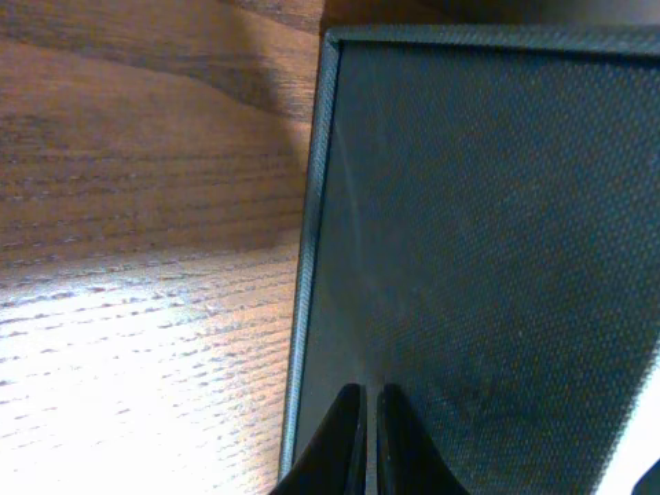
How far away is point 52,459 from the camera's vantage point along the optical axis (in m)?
0.10

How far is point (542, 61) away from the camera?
0.06 m

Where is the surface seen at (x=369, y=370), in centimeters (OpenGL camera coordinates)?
(0.9, -2.8, -10.2)

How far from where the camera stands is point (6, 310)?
86 millimetres

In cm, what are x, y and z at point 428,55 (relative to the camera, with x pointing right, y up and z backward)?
(1.7, 3.3, -7.5)

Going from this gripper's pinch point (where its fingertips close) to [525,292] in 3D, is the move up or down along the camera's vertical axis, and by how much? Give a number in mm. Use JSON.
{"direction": "up", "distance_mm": 27}

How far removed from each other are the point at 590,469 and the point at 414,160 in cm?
5.7

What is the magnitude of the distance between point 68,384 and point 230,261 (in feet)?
0.14

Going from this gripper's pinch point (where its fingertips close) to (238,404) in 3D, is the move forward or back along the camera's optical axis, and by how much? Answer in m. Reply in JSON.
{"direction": "forward", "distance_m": 0.031}

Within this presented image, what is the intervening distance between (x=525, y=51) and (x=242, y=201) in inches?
2.60

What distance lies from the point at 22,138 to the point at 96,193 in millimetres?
14

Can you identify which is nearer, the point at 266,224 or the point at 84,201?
the point at 84,201

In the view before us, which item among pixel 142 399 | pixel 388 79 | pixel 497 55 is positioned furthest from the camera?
pixel 142 399

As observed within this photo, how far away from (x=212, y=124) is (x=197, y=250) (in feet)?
0.09

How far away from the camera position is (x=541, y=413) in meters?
0.07

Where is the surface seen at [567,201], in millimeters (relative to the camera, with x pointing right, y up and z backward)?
(33, 6, -59)

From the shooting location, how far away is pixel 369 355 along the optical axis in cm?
10.1

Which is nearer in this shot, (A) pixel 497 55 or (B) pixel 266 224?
(A) pixel 497 55

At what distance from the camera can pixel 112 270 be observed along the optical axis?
0.306 feet

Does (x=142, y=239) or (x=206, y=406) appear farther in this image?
(x=206, y=406)

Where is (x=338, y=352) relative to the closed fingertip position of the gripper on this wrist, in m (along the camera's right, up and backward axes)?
(-0.005, 0.008, -0.017)

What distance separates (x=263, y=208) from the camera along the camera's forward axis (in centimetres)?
10.7

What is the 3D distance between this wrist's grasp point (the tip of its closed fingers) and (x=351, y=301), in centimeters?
2.3

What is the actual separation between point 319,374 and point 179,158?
0.07 metres

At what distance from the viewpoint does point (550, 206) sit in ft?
0.20

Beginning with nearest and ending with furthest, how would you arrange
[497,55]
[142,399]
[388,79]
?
[497,55] < [388,79] < [142,399]

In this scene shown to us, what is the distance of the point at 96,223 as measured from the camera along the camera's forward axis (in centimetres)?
8.8
